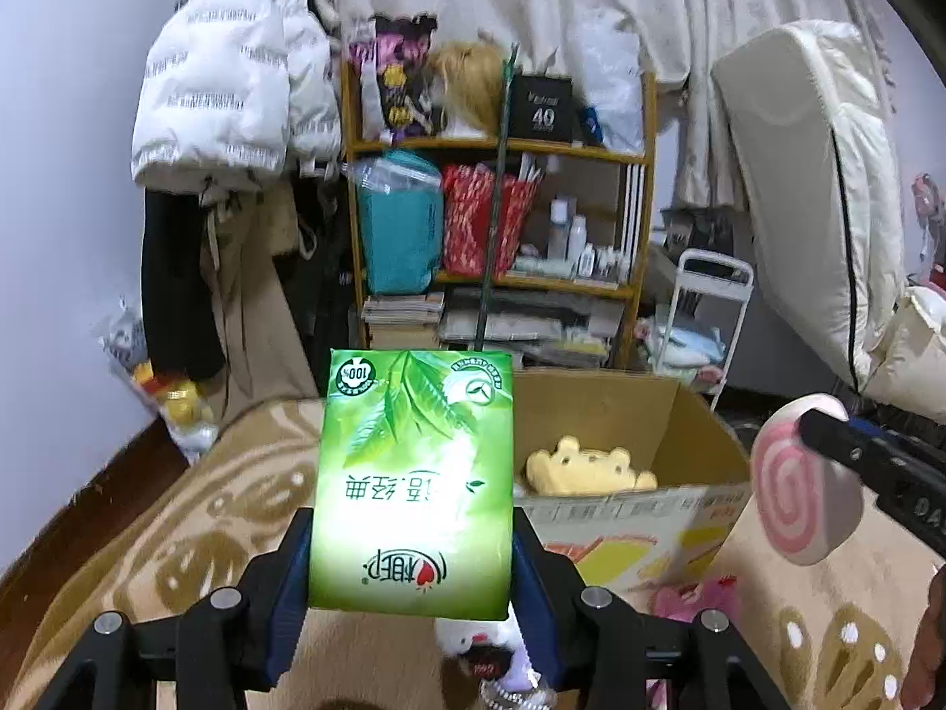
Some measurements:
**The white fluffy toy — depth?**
~21.2 centimeters

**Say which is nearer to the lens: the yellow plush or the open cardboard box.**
The open cardboard box

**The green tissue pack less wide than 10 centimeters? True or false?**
True

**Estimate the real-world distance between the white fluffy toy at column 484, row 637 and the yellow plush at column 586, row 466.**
~17.8 centimeters

